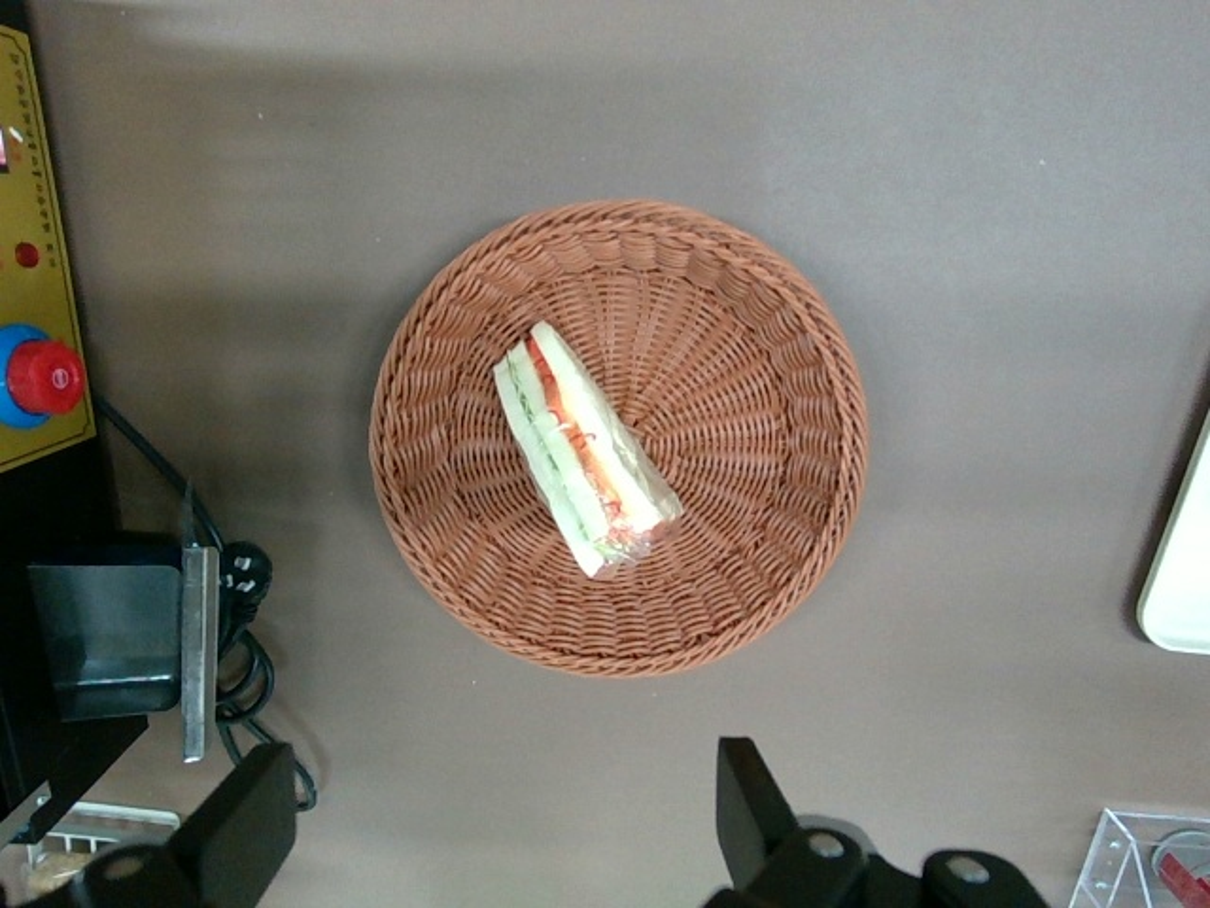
Q: Planning a pinch grasp on the wicker basket: how wide is it, in meters?
A: Maybe 0.292 m.
Q: What's the z-distance of the wicker basket from the camera, in meters?
A: Its depth is about 0.430 m.
